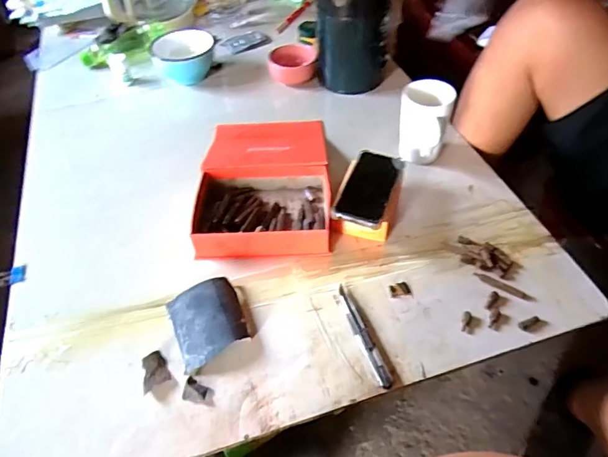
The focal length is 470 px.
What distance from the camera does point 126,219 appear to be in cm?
83.9

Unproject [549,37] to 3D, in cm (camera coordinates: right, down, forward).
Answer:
(38.4, -29.8, 74.2)

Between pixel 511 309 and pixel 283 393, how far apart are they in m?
0.32

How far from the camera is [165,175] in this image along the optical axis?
92.5 cm

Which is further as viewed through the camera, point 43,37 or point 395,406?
point 43,37

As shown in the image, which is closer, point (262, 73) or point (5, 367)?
point (5, 367)

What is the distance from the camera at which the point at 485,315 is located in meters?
0.63

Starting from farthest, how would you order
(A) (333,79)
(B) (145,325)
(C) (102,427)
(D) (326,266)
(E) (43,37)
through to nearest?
(E) (43,37) → (A) (333,79) → (D) (326,266) → (B) (145,325) → (C) (102,427)

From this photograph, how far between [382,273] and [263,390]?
23.7cm

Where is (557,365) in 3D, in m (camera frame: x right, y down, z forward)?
(0.553, 0.299, 1.036)

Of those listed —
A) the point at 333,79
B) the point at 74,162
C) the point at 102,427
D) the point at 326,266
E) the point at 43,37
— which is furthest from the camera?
the point at 43,37

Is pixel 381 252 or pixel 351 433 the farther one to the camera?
pixel 351 433

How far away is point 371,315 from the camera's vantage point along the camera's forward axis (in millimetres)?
642

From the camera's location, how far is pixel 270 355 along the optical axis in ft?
2.00

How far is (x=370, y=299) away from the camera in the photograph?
66.0 centimetres

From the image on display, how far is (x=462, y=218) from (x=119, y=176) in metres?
0.62

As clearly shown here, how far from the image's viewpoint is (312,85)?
41.63 inches

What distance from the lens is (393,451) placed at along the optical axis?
944 mm

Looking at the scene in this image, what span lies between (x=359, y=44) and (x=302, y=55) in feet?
0.51

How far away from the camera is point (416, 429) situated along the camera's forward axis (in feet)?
3.17

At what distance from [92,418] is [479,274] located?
21.15 inches

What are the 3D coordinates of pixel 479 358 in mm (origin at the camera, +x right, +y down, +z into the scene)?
(221, 163, 599)

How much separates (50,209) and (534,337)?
0.78 metres
